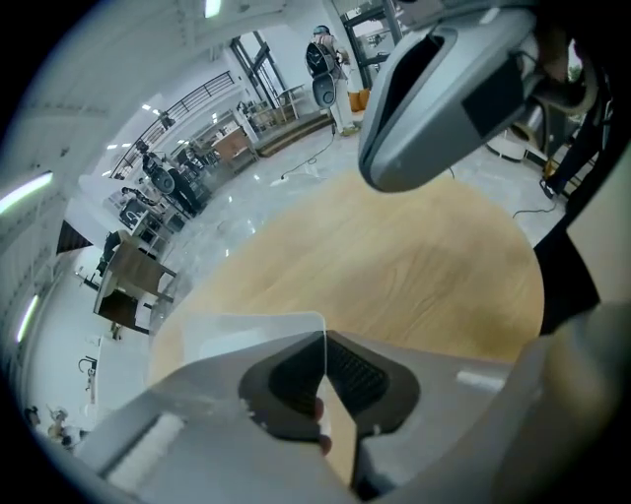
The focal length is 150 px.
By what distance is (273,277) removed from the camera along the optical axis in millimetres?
238

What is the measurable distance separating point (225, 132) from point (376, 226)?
3521 millimetres

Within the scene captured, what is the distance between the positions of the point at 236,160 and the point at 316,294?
350.9 cm

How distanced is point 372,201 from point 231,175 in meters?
3.445

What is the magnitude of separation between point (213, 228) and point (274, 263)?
180.1 cm

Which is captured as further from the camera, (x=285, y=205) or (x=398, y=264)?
(x=285, y=205)

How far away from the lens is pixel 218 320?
0.720 ft

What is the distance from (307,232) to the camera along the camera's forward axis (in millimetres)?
266

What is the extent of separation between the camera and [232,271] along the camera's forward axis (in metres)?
0.282

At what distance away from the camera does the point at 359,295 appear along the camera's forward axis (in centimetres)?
18.0

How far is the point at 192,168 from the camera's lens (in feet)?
8.890

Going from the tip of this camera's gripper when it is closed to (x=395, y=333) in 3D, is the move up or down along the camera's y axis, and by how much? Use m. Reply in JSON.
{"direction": "down", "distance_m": 0.030}

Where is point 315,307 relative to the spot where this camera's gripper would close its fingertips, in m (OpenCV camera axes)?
(-0.016, 0.011, 0.080)

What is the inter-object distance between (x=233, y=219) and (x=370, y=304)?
1707 mm

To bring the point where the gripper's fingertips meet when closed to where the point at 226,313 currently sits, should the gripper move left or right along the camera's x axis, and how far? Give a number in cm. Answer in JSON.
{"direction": "left", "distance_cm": 17.7}

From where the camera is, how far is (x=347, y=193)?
0.956ft

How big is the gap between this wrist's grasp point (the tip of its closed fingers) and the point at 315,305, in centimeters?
8.3

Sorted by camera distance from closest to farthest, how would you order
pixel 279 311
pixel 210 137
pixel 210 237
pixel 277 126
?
1. pixel 279 311
2. pixel 210 237
3. pixel 210 137
4. pixel 277 126

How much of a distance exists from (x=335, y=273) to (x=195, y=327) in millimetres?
264

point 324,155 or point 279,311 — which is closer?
point 279,311

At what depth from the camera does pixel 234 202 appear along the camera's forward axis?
1726 mm

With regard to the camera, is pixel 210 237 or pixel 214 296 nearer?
pixel 214 296

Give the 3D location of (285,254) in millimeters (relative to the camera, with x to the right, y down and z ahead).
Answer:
(-63, -7, 256)

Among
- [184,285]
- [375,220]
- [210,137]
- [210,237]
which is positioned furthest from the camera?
[210,137]

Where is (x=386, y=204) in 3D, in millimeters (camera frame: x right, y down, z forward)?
(116, -96, 244)

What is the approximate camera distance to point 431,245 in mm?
182

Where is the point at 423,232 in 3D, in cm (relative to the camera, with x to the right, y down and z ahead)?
(15.1, -3.8, 19.5)
